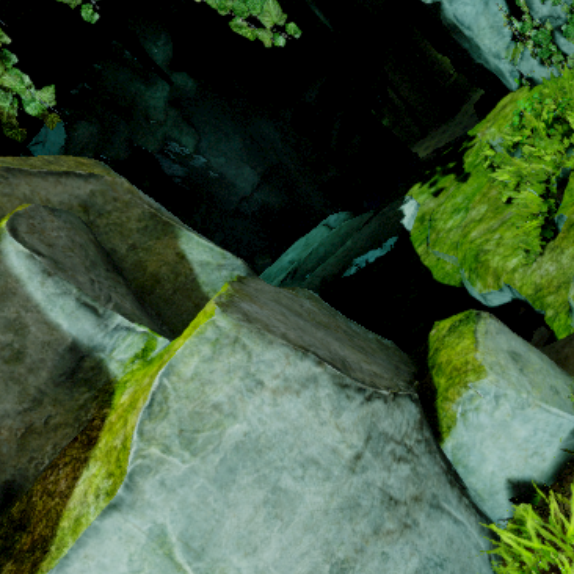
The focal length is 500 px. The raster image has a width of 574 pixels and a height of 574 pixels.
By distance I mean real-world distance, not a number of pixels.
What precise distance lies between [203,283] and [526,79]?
6465 millimetres

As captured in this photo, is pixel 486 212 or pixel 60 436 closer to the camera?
pixel 60 436

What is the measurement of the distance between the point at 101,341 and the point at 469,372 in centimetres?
227

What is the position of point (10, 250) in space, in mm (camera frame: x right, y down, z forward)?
(-1429, -175, 2791)

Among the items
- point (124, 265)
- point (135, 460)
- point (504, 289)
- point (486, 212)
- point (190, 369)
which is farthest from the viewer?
point (486, 212)

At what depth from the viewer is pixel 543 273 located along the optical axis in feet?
17.2

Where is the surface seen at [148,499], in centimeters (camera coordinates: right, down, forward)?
(-56, 88, 206)

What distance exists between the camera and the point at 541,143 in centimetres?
614

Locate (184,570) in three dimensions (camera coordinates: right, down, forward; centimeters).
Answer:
(-42, 119, 205)

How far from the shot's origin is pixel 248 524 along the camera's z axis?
220cm

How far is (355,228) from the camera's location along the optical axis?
14.2m

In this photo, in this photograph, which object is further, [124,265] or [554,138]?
[554,138]

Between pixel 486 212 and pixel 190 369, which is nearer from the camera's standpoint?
pixel 190 369

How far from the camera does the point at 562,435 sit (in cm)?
320

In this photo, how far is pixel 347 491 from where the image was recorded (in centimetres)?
246

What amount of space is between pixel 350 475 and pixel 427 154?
1390 inches

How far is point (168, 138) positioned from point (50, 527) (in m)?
23.0

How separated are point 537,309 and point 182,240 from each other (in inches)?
144

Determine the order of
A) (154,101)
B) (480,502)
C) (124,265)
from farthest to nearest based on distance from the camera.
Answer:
1. (154,101)
2. (124,265)
3. (480,502)

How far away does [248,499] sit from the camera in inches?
87.4

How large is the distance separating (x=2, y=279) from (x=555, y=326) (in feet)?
15.0

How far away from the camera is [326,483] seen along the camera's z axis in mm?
2415

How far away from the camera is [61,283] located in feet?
9.32
